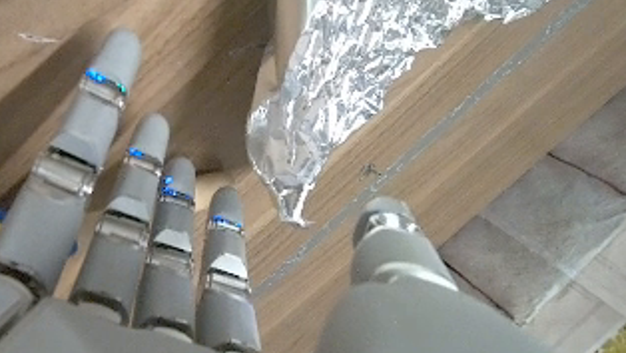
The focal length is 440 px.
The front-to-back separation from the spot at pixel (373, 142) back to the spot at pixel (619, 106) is 33.4 cm.
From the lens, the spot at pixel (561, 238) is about 61.3 cm away.
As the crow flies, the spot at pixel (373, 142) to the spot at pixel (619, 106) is 46.9 cm.
